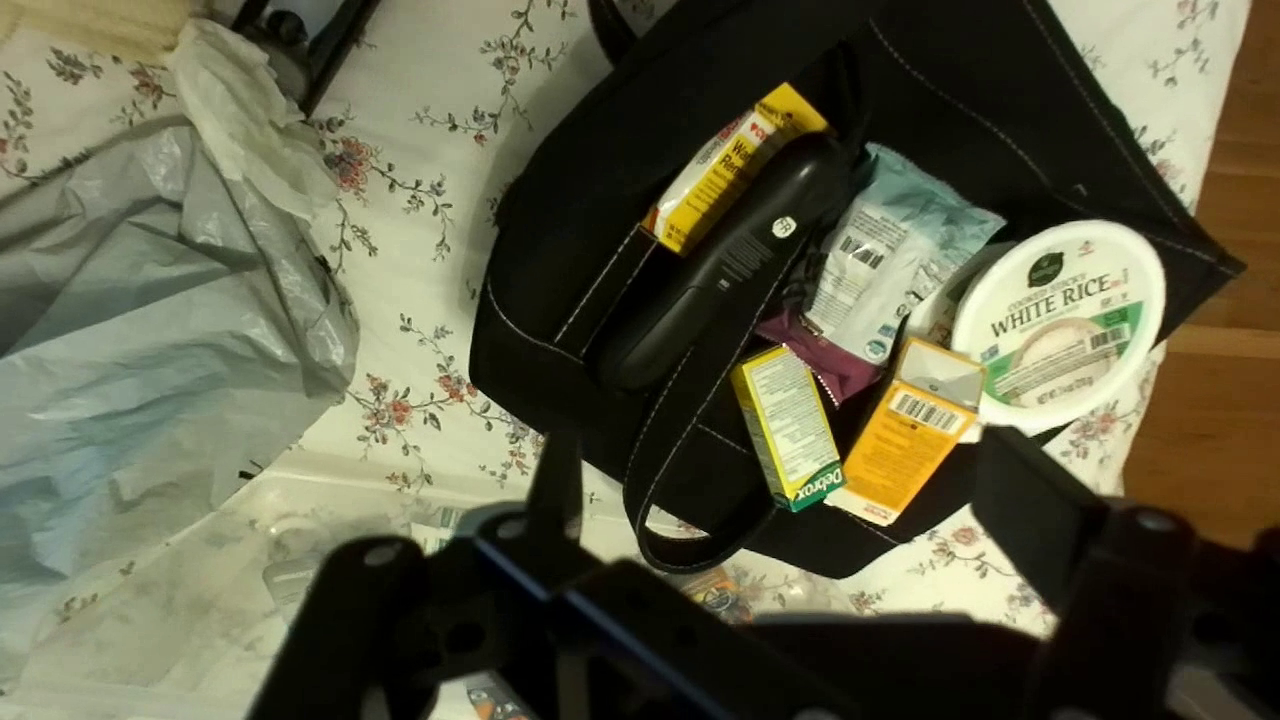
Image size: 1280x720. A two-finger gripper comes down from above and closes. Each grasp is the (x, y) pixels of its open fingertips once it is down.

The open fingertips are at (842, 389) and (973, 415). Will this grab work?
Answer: Yes

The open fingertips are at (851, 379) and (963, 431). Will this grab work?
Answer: Yes

